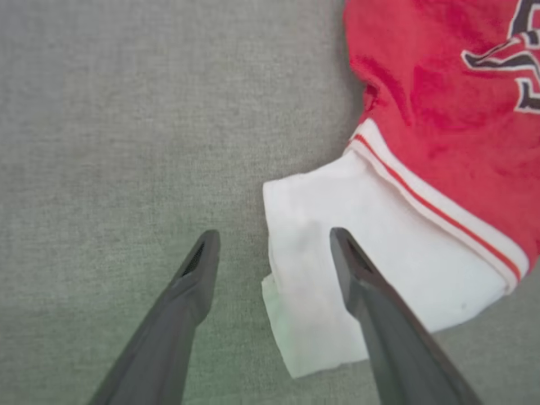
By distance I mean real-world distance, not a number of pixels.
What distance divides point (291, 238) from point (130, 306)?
0.077 metres

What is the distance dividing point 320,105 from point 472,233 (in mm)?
97

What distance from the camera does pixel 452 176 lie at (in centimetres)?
12.8

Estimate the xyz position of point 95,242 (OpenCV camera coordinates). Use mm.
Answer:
(-78, 18, 124)

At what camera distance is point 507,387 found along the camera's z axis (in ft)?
0.428

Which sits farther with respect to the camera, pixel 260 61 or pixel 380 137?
pixel 260 61

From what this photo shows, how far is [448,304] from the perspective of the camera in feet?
0.375

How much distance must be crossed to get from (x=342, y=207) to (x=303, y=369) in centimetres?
7.6

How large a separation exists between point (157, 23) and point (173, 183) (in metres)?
0.095

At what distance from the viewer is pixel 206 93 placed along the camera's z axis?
0.478 feet

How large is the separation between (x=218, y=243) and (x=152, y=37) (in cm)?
12.7

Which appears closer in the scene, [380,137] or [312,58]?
[380,137]

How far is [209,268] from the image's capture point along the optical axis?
0.088 meters

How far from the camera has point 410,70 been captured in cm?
14.2

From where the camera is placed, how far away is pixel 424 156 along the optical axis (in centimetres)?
13.2

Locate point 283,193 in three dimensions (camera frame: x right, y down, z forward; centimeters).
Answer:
(0.6, -0.4, 13.0)

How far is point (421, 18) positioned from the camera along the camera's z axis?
15.6cm

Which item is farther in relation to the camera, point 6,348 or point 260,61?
point 260,61

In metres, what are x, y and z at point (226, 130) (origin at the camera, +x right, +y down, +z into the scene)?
(-0.022, -0.036, 0.142)

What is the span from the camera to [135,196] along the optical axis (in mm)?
130

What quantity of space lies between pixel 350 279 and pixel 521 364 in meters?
0.139
